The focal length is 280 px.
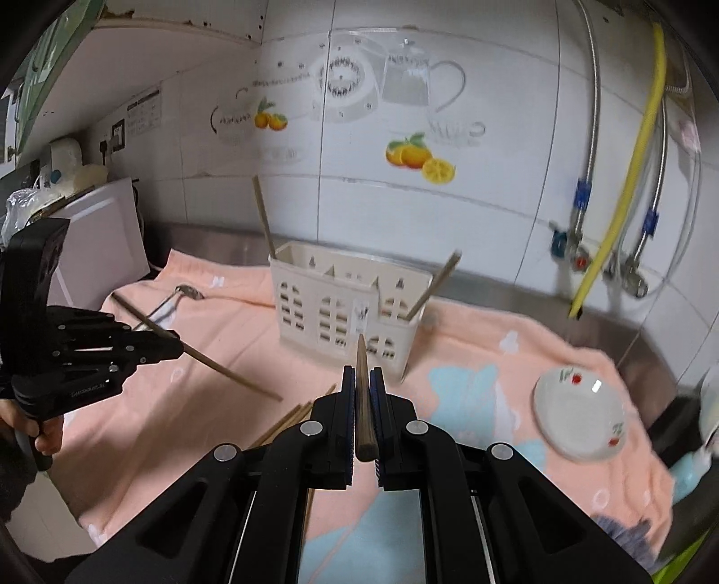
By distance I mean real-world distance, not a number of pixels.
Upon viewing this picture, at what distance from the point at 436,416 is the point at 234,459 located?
1.009 ft

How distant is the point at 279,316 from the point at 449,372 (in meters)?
0.258

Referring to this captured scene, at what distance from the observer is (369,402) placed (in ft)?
0.331

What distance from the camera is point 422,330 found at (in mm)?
445

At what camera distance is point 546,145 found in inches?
10.45

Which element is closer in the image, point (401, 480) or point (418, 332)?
point (401, 480)

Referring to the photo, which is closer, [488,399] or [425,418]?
[425,418]

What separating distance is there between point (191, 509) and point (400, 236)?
0.411 meters

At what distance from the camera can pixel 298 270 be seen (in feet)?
1.015

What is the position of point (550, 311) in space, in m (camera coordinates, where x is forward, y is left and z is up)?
(0.367, -0.307, -0.010)

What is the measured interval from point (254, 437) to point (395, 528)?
18.3 centimetres

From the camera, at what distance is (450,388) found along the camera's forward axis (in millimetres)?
361

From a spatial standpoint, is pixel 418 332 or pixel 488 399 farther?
pixel 418 332

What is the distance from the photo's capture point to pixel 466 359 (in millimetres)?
409

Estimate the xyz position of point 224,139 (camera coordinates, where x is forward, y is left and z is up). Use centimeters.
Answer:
(39.1, 24.2, 29.9)

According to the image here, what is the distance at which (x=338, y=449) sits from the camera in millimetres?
74

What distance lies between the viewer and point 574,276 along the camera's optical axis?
0.345 metres

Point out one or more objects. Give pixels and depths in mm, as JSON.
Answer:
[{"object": "holder", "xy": [343, 309], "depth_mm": 315}]
